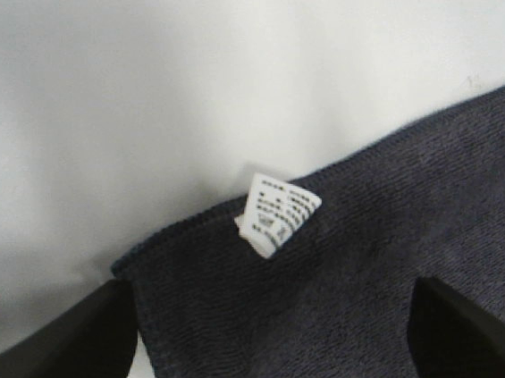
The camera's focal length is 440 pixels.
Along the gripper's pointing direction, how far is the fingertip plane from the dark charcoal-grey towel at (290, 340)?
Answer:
1.3 centimetres.
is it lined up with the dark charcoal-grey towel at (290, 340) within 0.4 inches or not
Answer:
Nope
